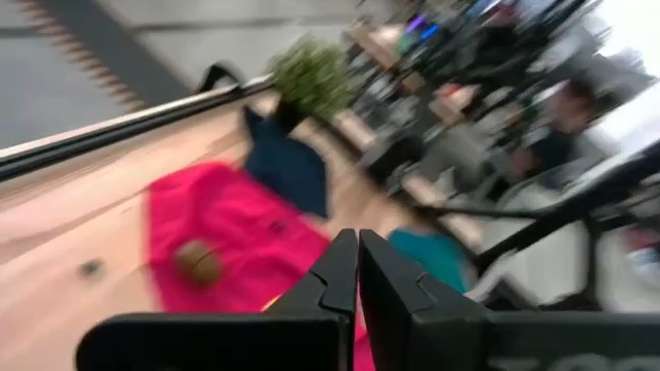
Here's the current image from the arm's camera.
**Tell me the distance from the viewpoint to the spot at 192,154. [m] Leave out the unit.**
0.60

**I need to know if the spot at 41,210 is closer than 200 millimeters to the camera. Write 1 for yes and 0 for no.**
0

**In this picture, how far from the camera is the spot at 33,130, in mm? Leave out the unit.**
1333

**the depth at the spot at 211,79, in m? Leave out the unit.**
0.76

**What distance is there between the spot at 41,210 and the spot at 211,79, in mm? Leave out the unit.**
458

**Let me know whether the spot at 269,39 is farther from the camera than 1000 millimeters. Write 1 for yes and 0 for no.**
1

